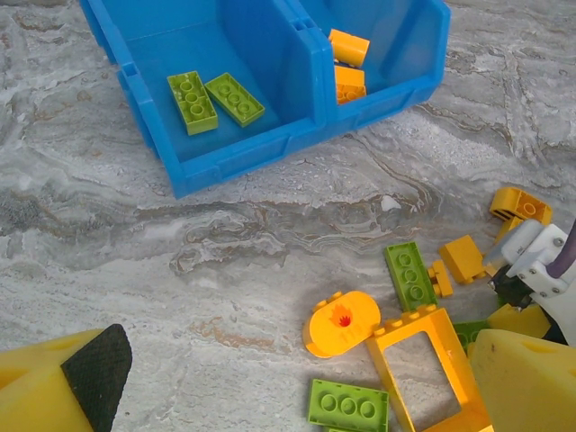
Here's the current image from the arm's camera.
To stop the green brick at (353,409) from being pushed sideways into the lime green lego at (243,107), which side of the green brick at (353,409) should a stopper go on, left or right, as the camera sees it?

Left.

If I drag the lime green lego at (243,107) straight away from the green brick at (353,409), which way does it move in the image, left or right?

Left.

